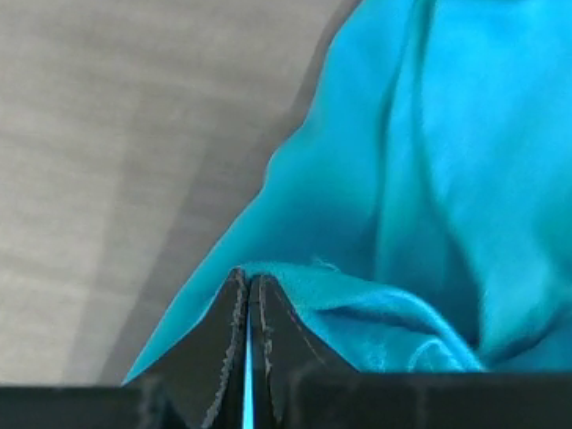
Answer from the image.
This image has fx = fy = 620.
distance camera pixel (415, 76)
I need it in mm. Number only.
214
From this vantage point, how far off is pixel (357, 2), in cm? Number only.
21.3
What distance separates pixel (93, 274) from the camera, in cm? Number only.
23.4
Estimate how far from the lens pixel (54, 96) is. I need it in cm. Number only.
21.3
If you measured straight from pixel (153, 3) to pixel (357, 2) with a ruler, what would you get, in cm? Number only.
7.0
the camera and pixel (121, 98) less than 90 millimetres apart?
No.
